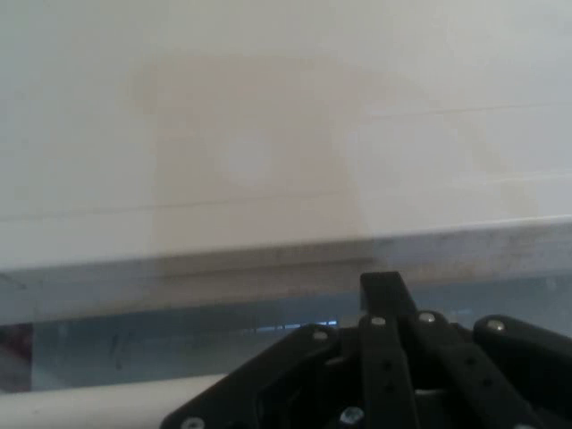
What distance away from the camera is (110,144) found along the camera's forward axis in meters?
0.215

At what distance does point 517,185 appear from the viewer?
0.204 m

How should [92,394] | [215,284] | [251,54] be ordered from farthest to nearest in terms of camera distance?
[251,54] > [215,284] > [92,394]

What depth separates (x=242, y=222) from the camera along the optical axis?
197 mm

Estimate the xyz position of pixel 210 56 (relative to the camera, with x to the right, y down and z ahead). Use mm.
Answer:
(-33, -68, 236)

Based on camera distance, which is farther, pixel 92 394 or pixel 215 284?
pixel 215 284

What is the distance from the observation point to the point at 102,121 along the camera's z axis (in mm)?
220

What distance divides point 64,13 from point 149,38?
43 millimetres

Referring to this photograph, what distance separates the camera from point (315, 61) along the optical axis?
0.769 feet

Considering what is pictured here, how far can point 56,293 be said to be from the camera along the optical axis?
0.206 meters

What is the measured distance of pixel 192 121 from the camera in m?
0.219

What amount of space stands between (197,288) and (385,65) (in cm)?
12.3

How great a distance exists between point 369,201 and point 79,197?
4.26 inches

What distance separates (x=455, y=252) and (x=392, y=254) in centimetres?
2.5

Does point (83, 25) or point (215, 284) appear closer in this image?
point (215, 284)

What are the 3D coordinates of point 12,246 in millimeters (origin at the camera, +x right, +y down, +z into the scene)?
(-97, 12, 194)

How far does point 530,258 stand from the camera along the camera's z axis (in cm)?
21.8

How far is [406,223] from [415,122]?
0.046 metres

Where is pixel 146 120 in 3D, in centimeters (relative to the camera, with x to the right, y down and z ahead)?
(-5.7, -3.8, 22.0)

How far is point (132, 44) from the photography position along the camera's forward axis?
240 millimetres

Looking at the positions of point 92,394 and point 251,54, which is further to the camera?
point 251,54

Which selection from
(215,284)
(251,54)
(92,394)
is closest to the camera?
(92,394)

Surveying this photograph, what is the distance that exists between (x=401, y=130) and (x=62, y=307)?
0.152 meters
